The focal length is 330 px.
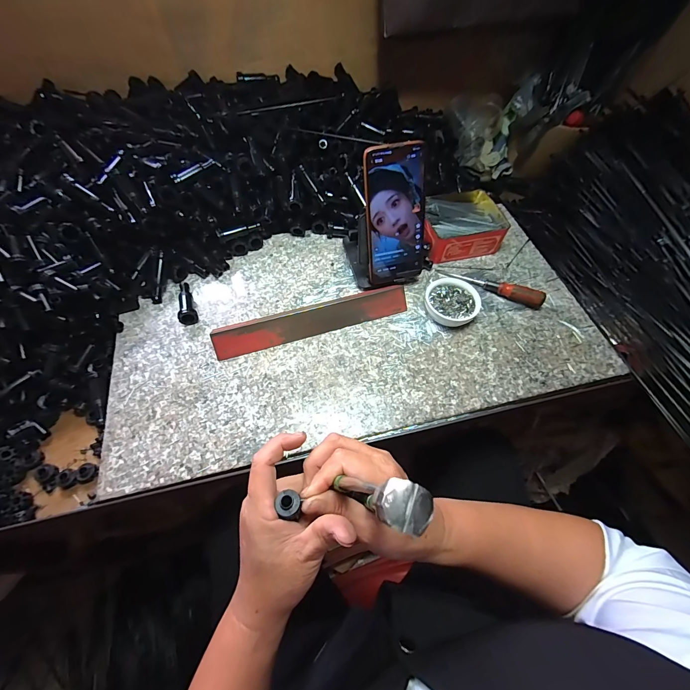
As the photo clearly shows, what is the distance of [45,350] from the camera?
38.8 cm

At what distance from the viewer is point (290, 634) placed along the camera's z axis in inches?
15.67

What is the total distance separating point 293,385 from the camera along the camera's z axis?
0.40 metres

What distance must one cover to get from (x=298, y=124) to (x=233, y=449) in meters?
0.50

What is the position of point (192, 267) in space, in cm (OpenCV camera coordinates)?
(-22.5, -11.4, 48.4)

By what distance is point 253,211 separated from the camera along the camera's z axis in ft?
1.64

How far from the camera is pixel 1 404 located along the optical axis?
36.9cm

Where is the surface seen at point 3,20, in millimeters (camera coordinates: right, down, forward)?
(-478, -455, 459)

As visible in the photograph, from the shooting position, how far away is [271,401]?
38.9 centimetres

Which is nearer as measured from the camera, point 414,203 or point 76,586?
point 414,203

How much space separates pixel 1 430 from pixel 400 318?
48.8 cm

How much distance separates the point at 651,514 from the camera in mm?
1044

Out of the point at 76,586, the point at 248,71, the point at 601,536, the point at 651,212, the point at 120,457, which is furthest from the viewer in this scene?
the point at 76,586

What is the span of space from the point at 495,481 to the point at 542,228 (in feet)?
1.46

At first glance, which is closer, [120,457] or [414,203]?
[120,457]

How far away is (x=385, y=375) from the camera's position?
0.41 meters

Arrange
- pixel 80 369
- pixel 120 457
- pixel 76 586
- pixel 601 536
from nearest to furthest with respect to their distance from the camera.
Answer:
pixel 601 536
pixel 120 457
pixel 80 369
pixel 76 586

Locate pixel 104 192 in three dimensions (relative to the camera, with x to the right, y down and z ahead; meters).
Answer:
(-0.326, -0.206, 0.443)

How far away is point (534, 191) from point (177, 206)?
63.6 centimetres

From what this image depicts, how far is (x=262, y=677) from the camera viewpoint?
234 mm

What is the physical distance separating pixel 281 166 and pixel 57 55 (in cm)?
36.8

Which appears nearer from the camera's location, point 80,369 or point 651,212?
point 80,369

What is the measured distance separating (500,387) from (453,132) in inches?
21.20
